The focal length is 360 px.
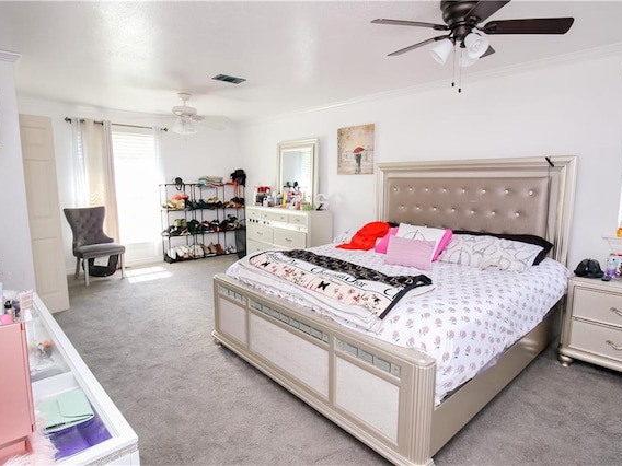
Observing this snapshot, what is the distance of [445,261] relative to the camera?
307cm

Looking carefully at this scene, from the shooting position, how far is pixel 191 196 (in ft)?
21.2

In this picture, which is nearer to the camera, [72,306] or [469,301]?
[469,301]

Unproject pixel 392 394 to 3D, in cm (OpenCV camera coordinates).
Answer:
(39, 77, 172)

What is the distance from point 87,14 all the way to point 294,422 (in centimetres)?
277

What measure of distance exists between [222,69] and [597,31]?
114 inches

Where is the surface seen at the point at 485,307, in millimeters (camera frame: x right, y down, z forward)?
(957, 411, 1970)

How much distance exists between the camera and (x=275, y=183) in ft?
19.5

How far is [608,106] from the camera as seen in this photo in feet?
9.10

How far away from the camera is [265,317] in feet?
8.18

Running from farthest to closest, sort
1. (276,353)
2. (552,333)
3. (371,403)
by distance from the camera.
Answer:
(552,333)
(276,353)
(371,403)

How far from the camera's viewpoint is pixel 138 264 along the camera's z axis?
5.92 meters

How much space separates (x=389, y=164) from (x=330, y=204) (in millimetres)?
1180

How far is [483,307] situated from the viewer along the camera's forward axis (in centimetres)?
196

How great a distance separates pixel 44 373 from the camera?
1.34 meters

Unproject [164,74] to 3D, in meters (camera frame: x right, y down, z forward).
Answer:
(-1.41, -1.53, 3.48)

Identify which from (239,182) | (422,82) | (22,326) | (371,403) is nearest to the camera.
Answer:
(22,326)

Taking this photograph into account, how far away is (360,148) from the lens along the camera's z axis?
4.47m

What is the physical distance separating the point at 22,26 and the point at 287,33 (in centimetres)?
179

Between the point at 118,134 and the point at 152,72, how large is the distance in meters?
2.56

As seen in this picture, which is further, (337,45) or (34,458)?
(337,45)

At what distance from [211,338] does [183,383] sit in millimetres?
691
